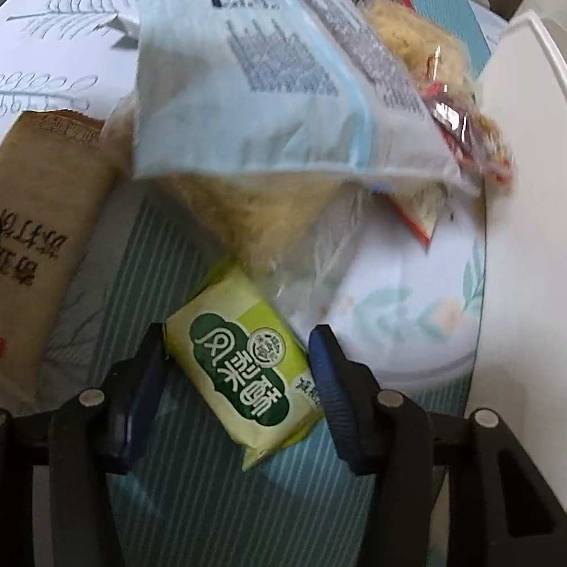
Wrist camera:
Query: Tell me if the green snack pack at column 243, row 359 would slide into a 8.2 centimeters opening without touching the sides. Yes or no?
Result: Yes
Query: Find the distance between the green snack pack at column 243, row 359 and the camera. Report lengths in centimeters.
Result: 11.5
